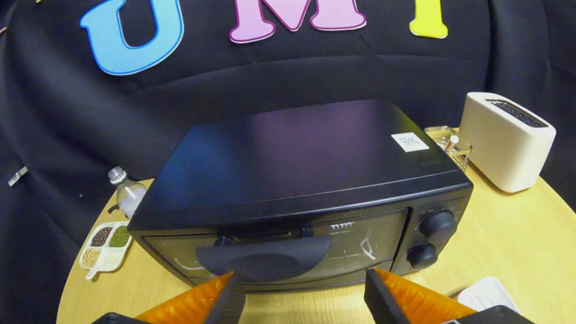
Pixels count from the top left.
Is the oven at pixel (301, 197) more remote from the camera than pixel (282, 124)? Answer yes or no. no
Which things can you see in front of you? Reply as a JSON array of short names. ["black toaster oven", "cream-coloured toaster", "clear bottle", "white divided dish", "small rack", "white object at the lower right", "table", "dark cloth backdrop", "colourful letters", "gripper fingers"]
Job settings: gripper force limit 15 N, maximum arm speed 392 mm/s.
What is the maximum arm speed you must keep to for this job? The maximum arm speed is 392 mm/s.
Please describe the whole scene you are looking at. A black toaster oven sits in the middle of a light wooden table, with a cream-coloured toaster to its right and a clear bottle and a divided dish to its left. Behind the table hangs a dark cloth with large colourful letters on it. My gripper's black and orange fingers reach in from the bottom.
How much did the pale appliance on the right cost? I can't tell its price from the photo.
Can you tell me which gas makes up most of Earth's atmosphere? Nitrogen makes up most of Earth's atmosphere.
